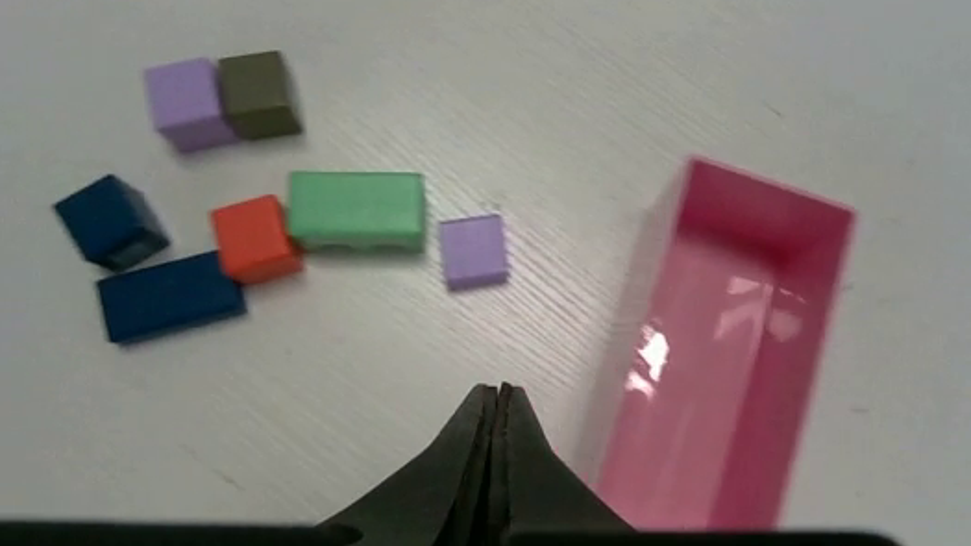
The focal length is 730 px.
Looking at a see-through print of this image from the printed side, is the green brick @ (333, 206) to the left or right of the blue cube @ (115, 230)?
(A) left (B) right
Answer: B
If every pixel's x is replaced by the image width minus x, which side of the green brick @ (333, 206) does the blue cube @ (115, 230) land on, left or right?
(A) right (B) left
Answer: A
